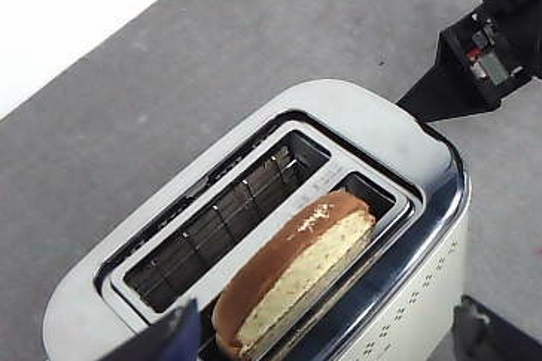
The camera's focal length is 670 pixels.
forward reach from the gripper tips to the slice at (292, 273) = 18 centimetres
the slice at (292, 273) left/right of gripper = left
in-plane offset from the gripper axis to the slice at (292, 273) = left: 2 centimetres; down: 8 centimetres
